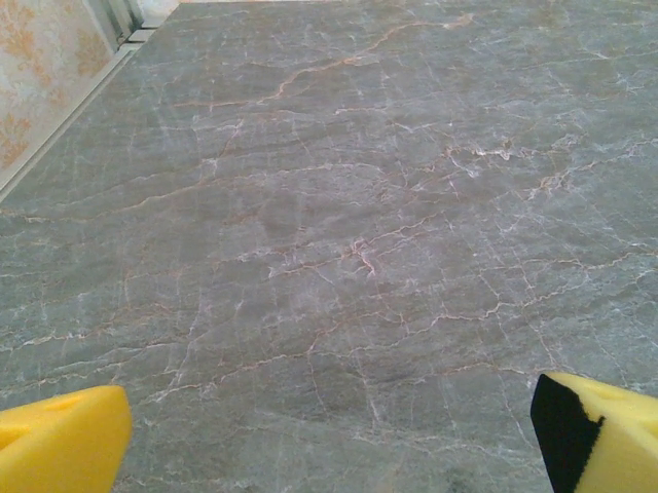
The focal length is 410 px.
Can you tell how far point [29, 24] is from the camera, in centimetres? -> 35.0
Can you tell how far point [432, 72] is from the camera, in centimetres? -> 29.3
Can you tell how far point [300, 256] is from the camera, in centimetres? -> 20.1
Can you tell how far point [260, 28] is from the camera, in centimetres? -> 36.3
Can you tell how far point [138, 70] is from the camera, in centimetres? -> 33.4
Can you tell how far point [552, 314] is from the camera, in centimetres? -> 17.1
